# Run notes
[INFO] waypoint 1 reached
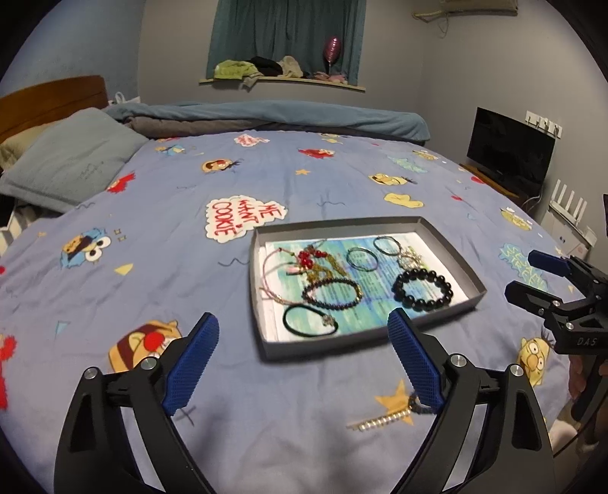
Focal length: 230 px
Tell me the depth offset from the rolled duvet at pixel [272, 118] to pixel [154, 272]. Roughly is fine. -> around -725 mm
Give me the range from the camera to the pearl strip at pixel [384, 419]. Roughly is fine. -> around 162 mm
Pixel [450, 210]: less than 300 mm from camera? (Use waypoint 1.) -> no
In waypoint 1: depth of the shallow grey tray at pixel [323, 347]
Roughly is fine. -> around 206 mm
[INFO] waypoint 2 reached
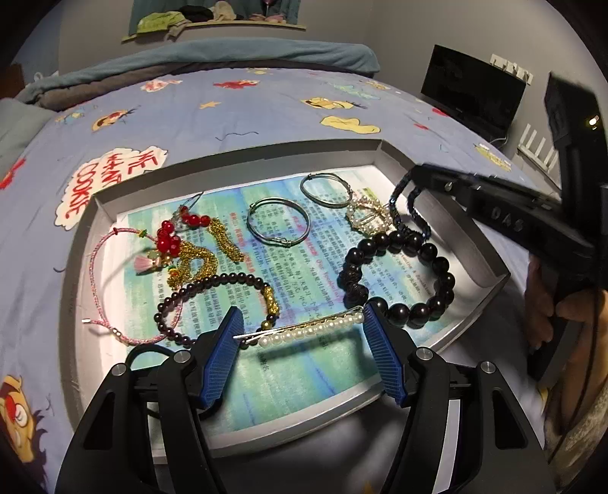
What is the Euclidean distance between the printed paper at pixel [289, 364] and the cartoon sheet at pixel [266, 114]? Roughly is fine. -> around 365 mm
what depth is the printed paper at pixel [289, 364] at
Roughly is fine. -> around 112 mm
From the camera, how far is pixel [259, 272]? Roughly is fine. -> around 147 mm
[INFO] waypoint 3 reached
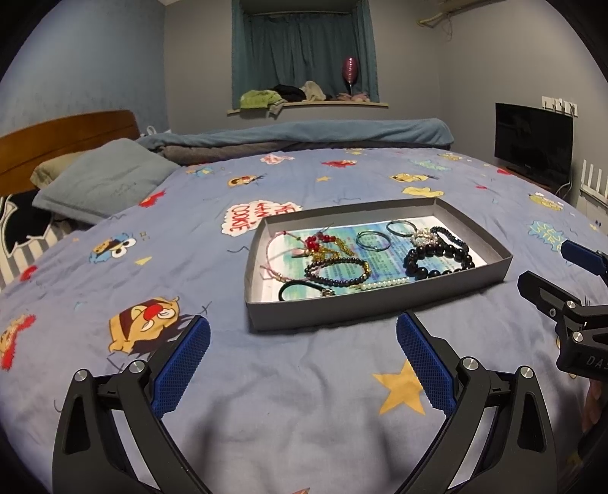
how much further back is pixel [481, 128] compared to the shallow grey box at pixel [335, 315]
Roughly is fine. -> around 1174 mm
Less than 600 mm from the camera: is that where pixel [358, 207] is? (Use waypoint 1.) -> yes
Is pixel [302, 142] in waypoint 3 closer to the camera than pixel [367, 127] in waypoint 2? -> no
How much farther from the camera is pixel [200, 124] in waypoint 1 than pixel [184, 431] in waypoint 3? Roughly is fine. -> 798 mm
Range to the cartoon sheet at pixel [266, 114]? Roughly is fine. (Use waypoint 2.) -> around 334 mm
